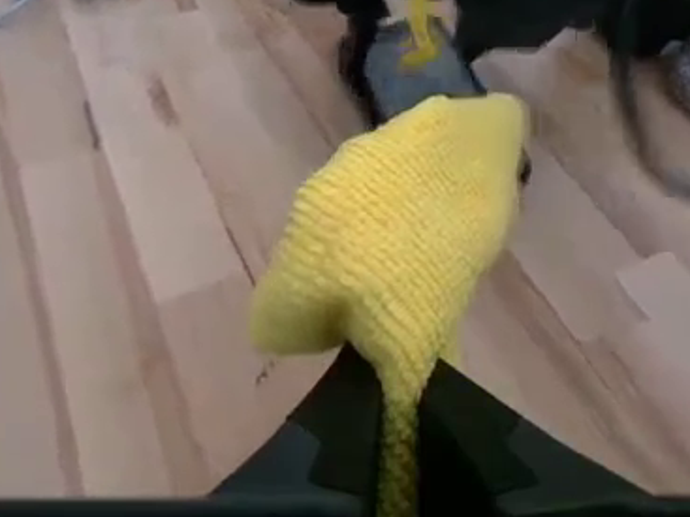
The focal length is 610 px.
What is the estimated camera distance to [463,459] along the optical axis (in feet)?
0.216

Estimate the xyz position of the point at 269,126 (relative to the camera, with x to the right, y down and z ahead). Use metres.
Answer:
(-0.045, -0.077, 0.360)

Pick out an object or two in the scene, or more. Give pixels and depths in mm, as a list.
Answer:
- cloth (393,425): 84 mm

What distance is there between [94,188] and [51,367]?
10.3 cm

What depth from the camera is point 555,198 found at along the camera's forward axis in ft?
1.162

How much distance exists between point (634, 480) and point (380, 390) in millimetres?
219

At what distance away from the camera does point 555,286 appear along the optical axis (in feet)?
1.028

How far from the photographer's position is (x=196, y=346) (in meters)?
0.266

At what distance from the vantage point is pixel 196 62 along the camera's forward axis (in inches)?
15.24

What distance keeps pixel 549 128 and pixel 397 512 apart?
353 mm

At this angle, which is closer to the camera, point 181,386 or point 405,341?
point 405,341

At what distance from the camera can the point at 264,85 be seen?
383 mm

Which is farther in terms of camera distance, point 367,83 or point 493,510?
point 367,83

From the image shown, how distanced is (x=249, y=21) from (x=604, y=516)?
1.421 feet

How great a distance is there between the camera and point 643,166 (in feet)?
1.256

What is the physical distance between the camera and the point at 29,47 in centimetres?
37.6

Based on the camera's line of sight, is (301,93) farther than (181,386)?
Yes

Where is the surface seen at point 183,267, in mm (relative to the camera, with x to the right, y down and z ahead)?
(-78, 5, 291)
